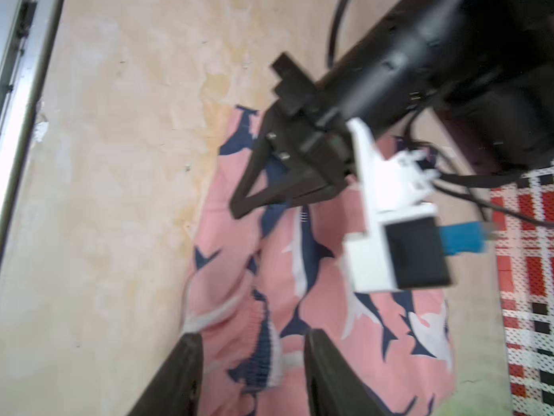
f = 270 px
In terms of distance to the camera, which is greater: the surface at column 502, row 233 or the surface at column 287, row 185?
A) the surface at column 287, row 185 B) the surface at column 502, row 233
B) the surface at column 502, row 233
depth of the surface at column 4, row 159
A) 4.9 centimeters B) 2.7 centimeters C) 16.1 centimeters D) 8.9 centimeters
C) 16.1 centimeters
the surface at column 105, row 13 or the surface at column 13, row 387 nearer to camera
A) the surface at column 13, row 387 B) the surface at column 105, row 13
A) the surface at column 13, row 387
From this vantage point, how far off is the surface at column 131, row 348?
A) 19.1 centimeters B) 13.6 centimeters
A) 19.1 centimeters
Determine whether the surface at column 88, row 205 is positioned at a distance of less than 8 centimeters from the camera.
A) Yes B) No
B) No
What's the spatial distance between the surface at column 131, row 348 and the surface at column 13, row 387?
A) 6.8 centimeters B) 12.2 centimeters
A) 6.8 centimeters
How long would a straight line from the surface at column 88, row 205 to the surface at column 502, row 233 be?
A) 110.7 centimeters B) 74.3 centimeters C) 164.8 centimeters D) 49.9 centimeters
B) 74.3 centimeters
